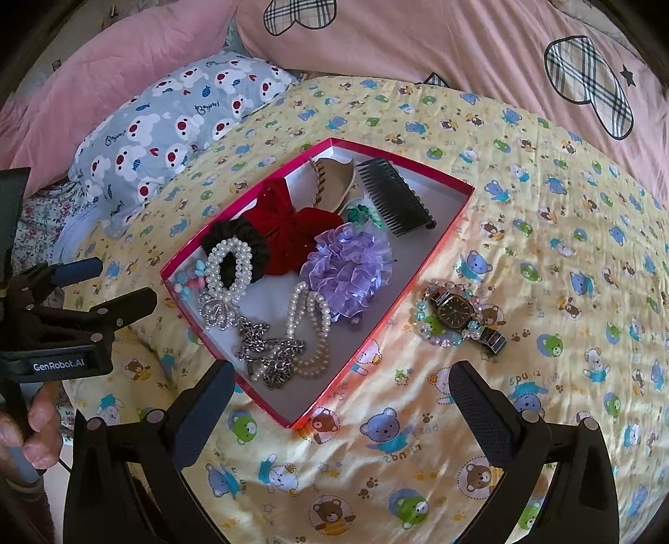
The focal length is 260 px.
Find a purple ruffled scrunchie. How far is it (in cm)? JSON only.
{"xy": [349, 265], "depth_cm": 19.5}
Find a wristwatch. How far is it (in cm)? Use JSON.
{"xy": [451, 304], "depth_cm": 20.9}
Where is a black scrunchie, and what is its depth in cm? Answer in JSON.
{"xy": [238, 227], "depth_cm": 23.9}
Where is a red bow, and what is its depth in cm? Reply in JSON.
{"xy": [289, 231], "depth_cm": 24.8}
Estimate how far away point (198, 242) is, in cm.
25.5
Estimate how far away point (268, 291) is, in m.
0.231
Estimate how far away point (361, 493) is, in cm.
12.7
